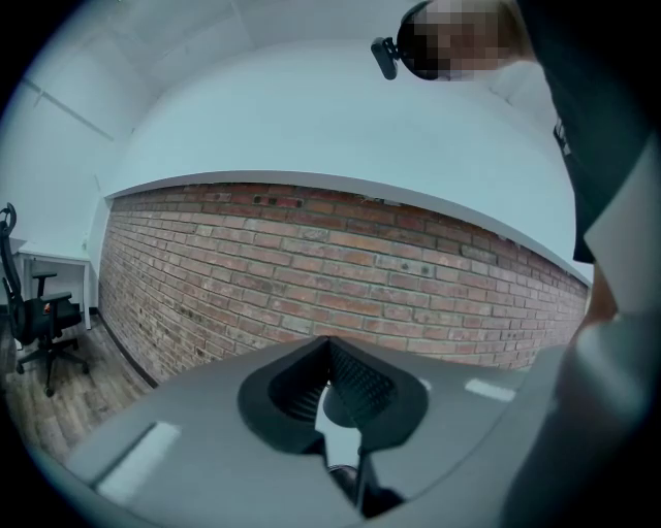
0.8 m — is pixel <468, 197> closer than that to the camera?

Yes

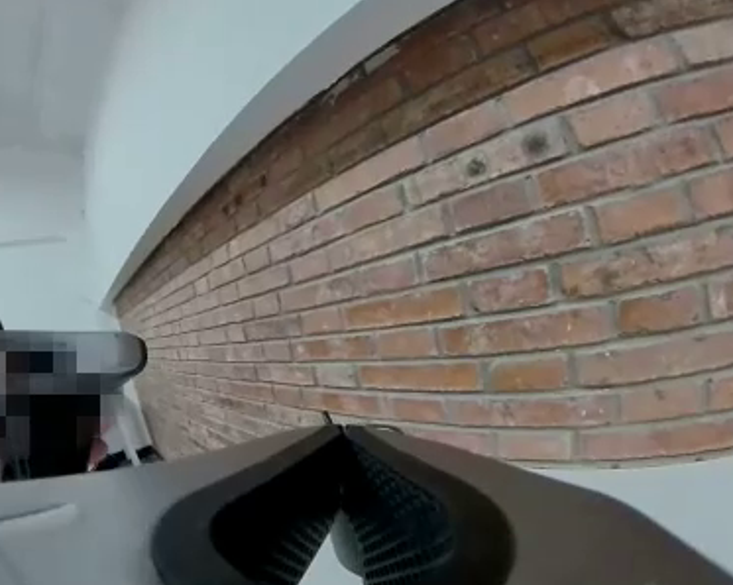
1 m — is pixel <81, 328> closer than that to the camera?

No

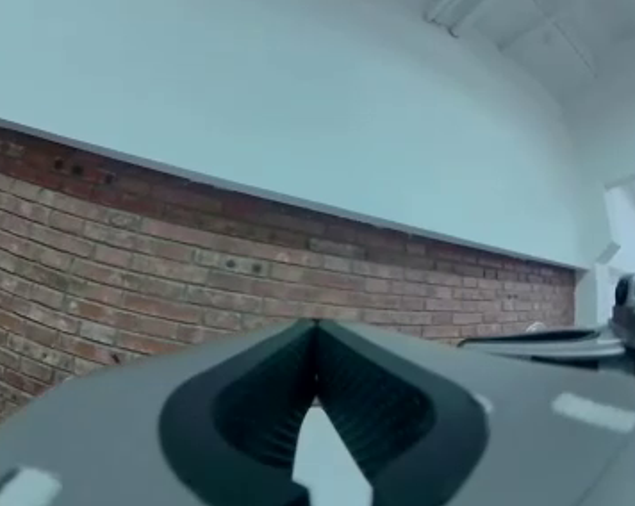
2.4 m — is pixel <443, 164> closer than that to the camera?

Yes

